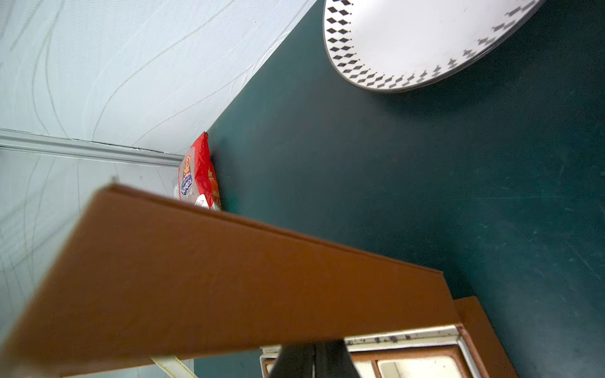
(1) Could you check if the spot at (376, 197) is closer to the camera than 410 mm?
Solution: yes
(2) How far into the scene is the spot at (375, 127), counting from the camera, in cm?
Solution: ~24.2 cm
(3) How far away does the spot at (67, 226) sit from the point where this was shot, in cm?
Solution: ~49.6 cm
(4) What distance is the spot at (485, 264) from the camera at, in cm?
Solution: ~16.6 cm
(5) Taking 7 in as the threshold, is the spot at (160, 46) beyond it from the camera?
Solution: yes
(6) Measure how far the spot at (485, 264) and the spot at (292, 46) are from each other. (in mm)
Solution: ~377 mm
